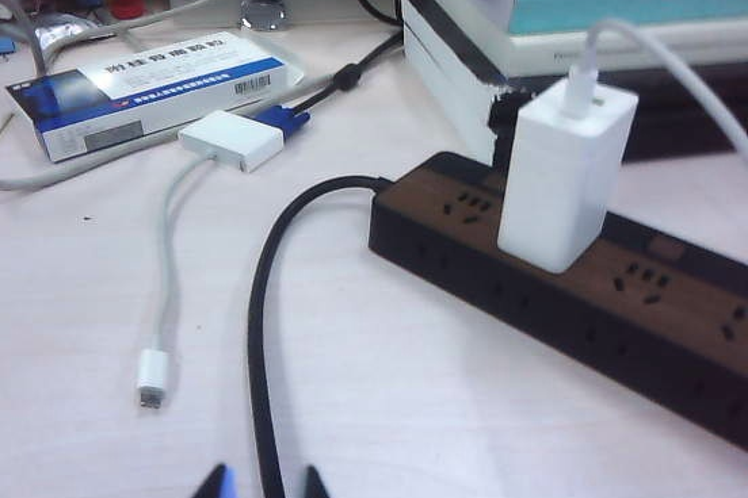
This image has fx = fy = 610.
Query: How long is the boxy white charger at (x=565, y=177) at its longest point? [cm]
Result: around 8.3 cm
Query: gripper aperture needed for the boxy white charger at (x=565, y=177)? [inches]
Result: around 1.9 in
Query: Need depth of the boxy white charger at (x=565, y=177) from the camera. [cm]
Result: around 24.3 cm
